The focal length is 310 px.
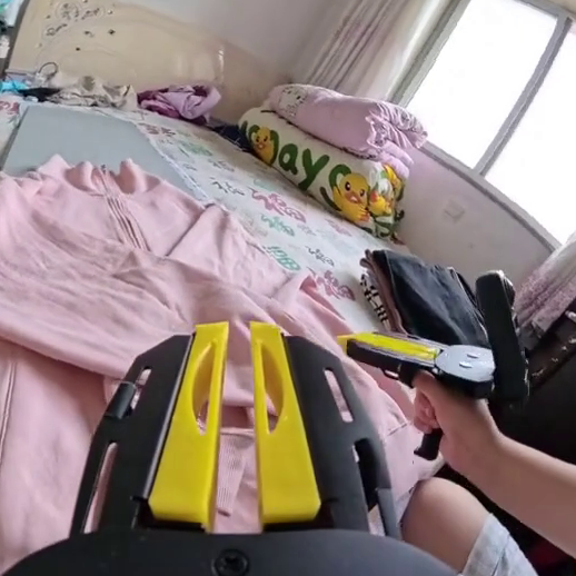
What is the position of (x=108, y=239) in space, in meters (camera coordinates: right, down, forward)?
(-0.209, -0.062, 0.327)

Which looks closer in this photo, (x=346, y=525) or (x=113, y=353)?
(x=346, y=525)

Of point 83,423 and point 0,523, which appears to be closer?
point 0,523

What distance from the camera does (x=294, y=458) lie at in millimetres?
69

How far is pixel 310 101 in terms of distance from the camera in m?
1.16

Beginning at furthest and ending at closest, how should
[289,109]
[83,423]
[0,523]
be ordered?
[289,109] > [83,423] > [0,523]

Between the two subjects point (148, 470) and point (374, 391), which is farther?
point (374, 391)

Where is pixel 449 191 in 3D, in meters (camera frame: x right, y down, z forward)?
(0.748, -0.444, 1.319)

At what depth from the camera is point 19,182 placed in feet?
0.95

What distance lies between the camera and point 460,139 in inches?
56.23

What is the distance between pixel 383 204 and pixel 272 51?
4.310ft

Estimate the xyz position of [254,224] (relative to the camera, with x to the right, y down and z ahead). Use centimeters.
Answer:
(-7.0, -13.8, 66.1)

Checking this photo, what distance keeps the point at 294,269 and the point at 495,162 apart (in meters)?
1.39

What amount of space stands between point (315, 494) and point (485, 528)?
1.092 feet

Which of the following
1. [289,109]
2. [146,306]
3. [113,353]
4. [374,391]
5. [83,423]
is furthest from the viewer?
[289,109]

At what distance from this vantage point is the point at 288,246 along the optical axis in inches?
25.61

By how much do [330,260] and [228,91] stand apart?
4.936 ft

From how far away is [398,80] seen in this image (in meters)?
1.50

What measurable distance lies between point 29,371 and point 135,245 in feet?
0.74

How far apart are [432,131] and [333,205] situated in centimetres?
90.2

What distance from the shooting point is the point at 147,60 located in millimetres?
1246

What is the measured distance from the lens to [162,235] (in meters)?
0.41

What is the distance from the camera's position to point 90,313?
0.770ft
